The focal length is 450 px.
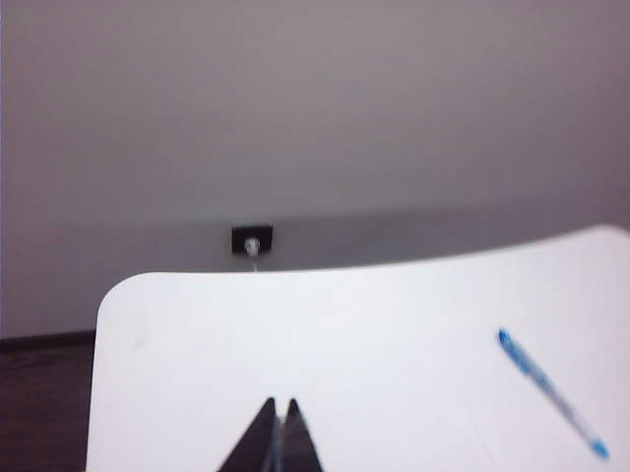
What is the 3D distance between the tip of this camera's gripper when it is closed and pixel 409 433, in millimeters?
361

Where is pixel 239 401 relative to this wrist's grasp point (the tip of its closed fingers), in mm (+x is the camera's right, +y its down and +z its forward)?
(-68, 114, 318)

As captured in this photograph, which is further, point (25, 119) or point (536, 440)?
point (25, 119)

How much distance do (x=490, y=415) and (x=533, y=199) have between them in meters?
0.760

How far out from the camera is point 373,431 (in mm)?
411

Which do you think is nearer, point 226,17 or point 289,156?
point 226,17

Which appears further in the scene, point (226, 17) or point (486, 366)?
point (226, 17)

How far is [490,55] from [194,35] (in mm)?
485

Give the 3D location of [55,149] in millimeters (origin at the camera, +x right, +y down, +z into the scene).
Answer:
(-442, -144, 742)

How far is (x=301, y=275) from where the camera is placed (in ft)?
1.727

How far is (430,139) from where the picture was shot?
869mm

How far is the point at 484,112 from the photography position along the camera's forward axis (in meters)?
0.847

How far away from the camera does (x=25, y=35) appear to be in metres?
0.612

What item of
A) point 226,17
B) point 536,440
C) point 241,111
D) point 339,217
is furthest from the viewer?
point 339,217

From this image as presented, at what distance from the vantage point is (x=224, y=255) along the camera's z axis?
100.0cm

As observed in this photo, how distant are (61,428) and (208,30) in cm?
92.1

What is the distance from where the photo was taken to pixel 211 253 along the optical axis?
0.986 m

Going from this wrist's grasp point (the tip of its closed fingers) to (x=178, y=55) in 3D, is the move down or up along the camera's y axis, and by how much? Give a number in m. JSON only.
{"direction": "up", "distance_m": 0.309}

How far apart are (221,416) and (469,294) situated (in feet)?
1.034

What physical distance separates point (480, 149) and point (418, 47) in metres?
0.285

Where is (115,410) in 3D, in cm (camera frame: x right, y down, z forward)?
(-18.1, 15.2, 39.2)

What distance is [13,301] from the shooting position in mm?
983

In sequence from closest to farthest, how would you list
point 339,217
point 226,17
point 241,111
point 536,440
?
point 536,440 → point 226,17 → point 241,111 → point 339,217

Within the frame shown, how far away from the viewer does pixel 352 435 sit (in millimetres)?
406

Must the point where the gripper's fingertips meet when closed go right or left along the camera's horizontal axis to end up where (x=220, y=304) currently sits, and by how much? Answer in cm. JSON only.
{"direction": "left", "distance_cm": 10.1}

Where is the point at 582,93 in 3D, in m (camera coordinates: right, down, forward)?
(0.497, -0.275, 0.861)

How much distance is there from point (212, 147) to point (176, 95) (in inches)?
4.34
